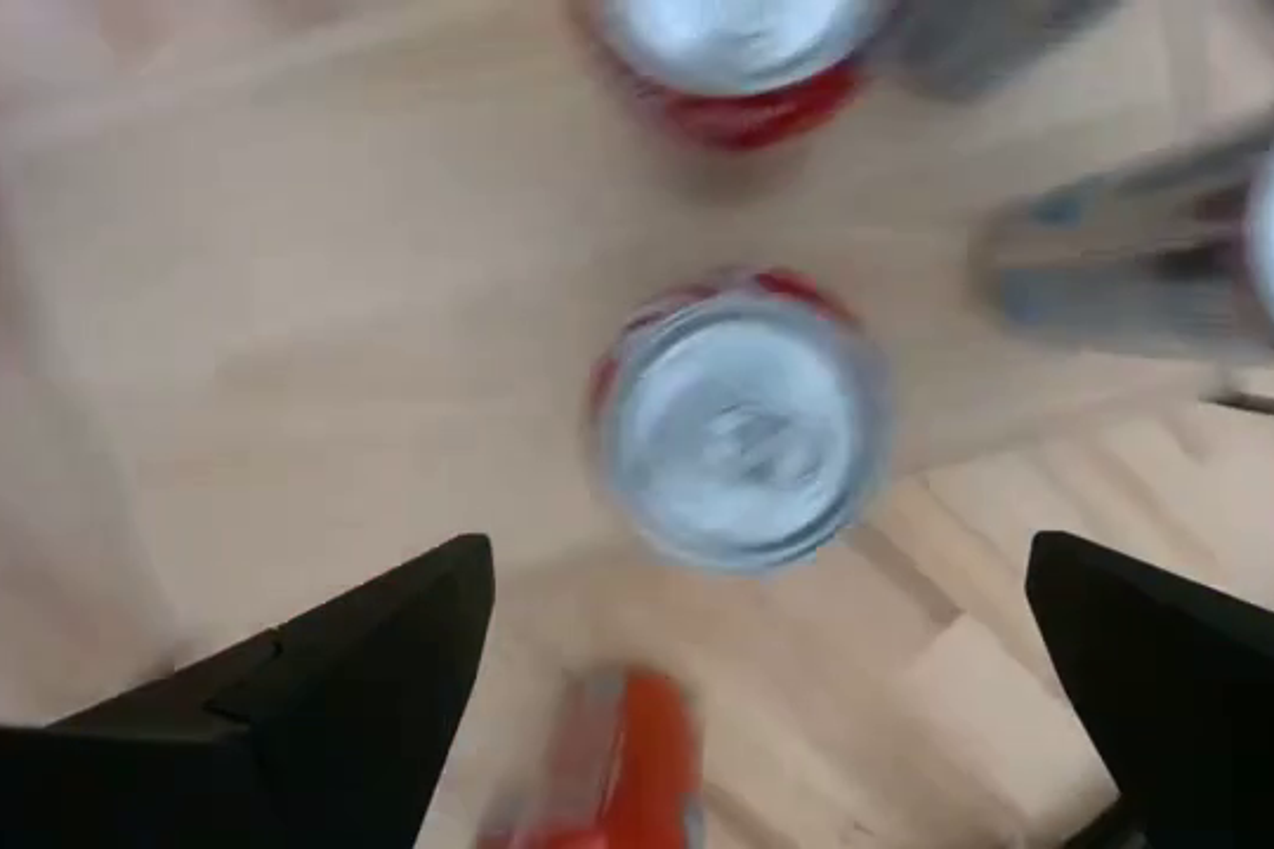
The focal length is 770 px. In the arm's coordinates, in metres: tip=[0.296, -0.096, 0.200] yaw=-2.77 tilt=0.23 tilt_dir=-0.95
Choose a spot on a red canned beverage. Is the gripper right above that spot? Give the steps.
Red canned beverage: pixel (741, 404)
Going straight down, the gripper lands at: (763, 495)
Offset right in the picture ≈ -0.004 m
Offset up in the picture ≈ 0.017 m
Picture right, in the arm's axes = (cos(yaw), sin(yaw)) = (cos(-2.77), sin(-2.77)) = (-0.932, -0.363)
Picture up, in the arm's axes = (-sin(yaw), cos(yaw)) = (0.363, -0.932)
Move = offset right · picture right + offset up · picture up = -0.004 · (-0.932, -0.363) + 0.017 · (0.363, -0.932) = (0.010, -0.014) m
Target = tip + move = (0.296, -0.096) + (0.010, -0.014) = (0.306, -0.110) m
Length of the move = √(0.010² + (-0.014)²) = 0.017 m
Lined up (within 0.02 m)? 0.017 < 0.02, so yes
